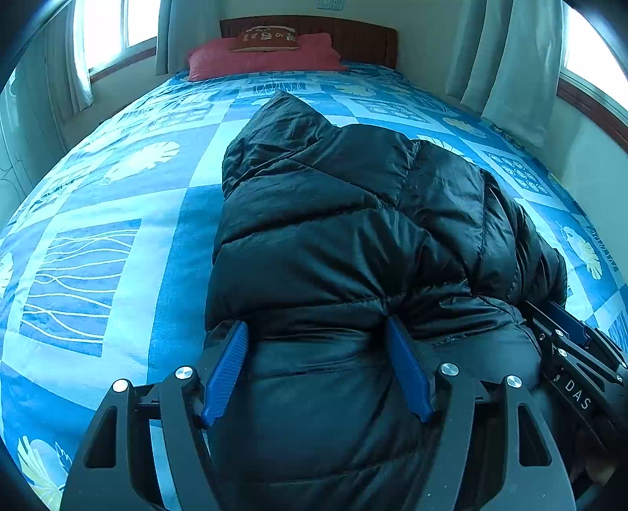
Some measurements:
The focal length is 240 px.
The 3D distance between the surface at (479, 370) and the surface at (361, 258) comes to 8.1 cm.
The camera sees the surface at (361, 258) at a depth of 10.8 cm.
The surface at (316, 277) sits 10.8 cm from the camera.
